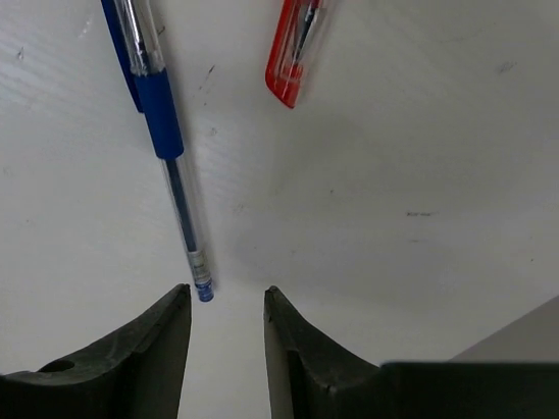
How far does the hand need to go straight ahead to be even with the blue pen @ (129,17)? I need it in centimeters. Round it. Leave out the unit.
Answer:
4
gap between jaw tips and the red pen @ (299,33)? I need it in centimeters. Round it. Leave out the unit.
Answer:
9
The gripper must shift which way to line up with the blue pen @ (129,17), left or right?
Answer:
left
